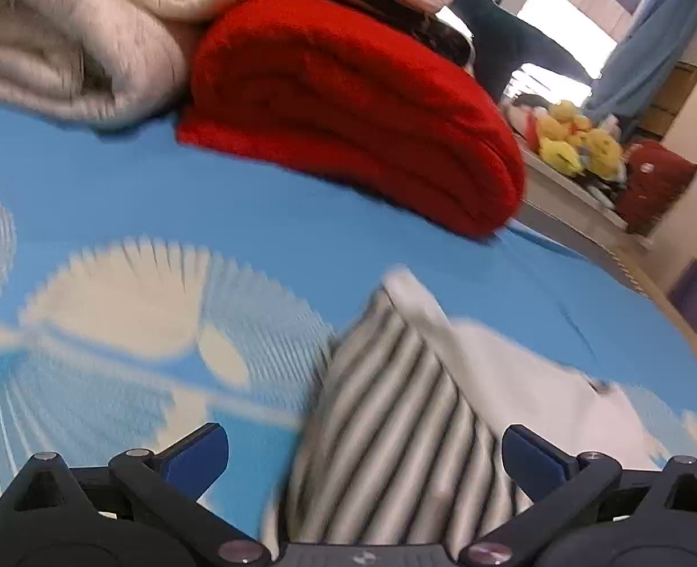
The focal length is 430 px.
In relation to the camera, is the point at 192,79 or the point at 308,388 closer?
the point at 308,388

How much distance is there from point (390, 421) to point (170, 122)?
0.58 m

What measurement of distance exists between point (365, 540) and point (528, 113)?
5.879 ft

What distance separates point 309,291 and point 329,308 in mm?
26

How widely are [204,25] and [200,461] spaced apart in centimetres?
66.0

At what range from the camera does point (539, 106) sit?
1515 millimetres

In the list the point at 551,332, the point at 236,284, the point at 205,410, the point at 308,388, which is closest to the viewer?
the point at 205,410

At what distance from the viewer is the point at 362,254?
0.51m

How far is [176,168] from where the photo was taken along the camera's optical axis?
0.48 m

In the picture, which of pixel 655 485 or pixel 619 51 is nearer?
pixel 655 485

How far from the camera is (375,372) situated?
0.805 feet

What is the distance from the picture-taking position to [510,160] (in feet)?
2.08

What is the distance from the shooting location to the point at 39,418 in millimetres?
187

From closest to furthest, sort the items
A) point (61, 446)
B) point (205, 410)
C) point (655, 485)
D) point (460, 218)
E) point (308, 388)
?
point (655, 485) < point (61, 446) < point (205, 410) < point (308, 388) < point (460, 218)

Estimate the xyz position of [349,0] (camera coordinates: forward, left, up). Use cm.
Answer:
(56.9, 0.4, 45.4)

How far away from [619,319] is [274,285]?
769 mm

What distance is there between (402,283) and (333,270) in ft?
0.49

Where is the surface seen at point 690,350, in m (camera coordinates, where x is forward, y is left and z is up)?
(0.950, -1.015, -0.171)

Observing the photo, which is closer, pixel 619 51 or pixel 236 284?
pixel 236 284

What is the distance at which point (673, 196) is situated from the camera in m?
1.21

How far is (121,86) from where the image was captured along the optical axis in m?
0.45

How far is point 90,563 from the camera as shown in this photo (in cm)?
4.6

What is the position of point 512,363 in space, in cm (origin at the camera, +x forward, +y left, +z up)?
(27.0, -11.1, -5.3)
